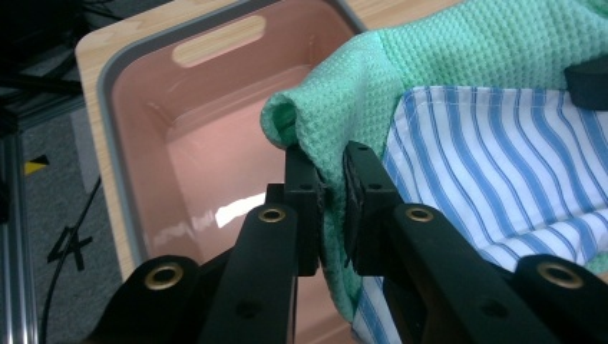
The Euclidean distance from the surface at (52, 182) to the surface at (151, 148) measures 125.1cm.
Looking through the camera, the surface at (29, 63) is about 139.8cm away.
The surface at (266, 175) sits 28.1cm from the camera.
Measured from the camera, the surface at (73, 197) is 115.6cm away.
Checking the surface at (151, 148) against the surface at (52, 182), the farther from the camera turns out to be the surface at (52, 182).
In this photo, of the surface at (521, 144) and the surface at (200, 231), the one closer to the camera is the surface at (521, 144).
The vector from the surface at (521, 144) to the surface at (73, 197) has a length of 141.0cm.
